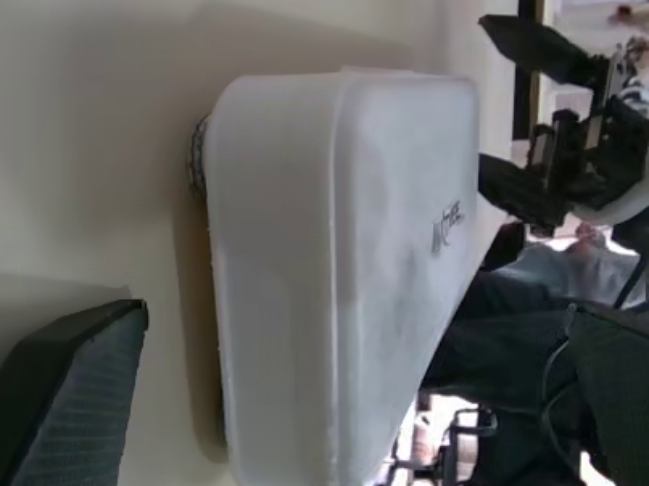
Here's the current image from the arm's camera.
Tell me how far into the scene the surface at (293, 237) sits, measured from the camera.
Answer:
0.099m
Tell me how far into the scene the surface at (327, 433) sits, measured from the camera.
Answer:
0.109m
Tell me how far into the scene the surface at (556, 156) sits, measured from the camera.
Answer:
0.324m
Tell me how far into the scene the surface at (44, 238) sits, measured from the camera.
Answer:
0.085m
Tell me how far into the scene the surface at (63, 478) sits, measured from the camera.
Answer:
0.066m
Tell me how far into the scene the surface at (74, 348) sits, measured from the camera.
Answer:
0.070m
